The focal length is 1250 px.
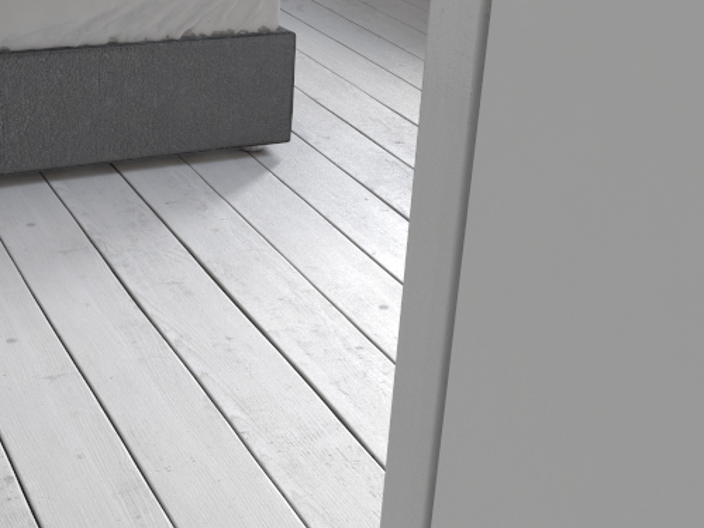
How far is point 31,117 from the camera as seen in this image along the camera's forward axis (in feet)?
9.07

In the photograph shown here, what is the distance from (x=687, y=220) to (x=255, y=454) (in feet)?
5.19

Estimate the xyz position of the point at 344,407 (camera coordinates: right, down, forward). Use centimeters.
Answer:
(-1, 24, 208)

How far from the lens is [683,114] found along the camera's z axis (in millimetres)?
410

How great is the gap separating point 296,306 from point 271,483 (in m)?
0.57

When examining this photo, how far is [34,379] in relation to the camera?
6.86 ft

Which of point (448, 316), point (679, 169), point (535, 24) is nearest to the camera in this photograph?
point (679, 169)

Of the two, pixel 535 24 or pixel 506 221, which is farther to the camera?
pixel 506 221

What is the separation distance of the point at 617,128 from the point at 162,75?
8.27ft

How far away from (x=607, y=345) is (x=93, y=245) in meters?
2.23

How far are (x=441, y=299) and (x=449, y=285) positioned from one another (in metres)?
0.01

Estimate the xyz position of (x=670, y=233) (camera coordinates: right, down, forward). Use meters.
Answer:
(0.11, -0.01, 0.42)

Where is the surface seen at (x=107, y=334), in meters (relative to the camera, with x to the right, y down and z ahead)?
(-0.44, 0.13, 2.25)

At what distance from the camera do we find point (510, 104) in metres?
0.49

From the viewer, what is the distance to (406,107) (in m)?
3.53

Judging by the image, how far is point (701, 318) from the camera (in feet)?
1.37

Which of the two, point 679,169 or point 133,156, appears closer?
point 679,169

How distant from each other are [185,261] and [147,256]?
79mm

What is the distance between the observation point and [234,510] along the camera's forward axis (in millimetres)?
1814

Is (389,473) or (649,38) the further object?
(389,473)

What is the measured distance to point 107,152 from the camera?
2.89 meters

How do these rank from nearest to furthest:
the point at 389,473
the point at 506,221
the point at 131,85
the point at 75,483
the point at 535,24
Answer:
the point at 535,24, the point at 506,221, the point at 389,473, the point at 75,483, the point at 131,85

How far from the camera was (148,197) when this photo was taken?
9.26 feet
